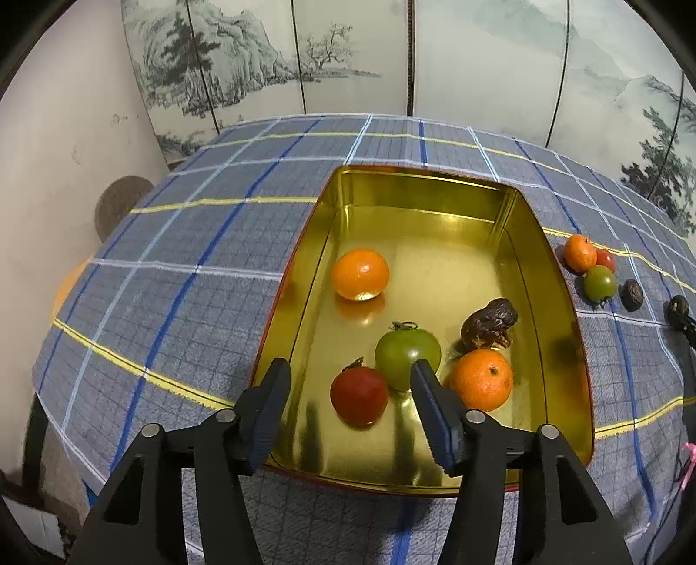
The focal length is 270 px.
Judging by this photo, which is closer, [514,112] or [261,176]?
[261,176]

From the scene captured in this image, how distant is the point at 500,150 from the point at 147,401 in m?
0.584

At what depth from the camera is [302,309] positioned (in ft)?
0.584

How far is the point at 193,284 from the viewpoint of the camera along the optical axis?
21.4 centimetres

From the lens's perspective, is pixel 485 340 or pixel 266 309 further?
pixel 266 309

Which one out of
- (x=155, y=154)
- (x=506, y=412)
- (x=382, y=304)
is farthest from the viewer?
(x=155, y=154)

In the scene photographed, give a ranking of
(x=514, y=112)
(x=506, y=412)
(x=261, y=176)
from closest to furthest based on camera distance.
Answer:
(x=506, y=412), (x=261, y=176), (x=514, y=112)

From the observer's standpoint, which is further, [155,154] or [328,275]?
[155,154]

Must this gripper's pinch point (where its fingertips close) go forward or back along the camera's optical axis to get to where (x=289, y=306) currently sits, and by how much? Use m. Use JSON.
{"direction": "forward", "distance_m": 0.021}

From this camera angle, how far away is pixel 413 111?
700mm

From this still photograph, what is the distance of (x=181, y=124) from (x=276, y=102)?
1.990 feet

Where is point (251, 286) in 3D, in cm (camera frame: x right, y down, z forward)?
(-8.0, -0.6, 20.8)

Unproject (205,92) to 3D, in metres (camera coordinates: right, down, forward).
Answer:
(-0.693, -0.970, 0.873)

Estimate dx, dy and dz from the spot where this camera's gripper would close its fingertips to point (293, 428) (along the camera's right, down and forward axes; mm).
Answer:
(-32, 44, 10)

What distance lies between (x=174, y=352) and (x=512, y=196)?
0.322m

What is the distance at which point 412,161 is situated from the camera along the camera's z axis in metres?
0.324

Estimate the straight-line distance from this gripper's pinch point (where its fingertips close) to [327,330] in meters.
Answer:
0.052

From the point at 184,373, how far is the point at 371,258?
15.8 centimetres

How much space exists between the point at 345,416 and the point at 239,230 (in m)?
0.212

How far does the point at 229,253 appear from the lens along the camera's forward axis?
0.768ft

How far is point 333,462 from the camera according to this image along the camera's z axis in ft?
0.420

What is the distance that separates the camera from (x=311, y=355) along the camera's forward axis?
169mm

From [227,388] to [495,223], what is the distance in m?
0.278

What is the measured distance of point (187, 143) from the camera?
113.1 centimetres

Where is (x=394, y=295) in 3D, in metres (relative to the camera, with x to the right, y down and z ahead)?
(0.034, 0.001, 0.194)

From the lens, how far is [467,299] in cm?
18.8

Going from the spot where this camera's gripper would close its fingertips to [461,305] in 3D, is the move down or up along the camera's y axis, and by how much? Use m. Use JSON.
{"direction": "up", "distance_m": 0.026}
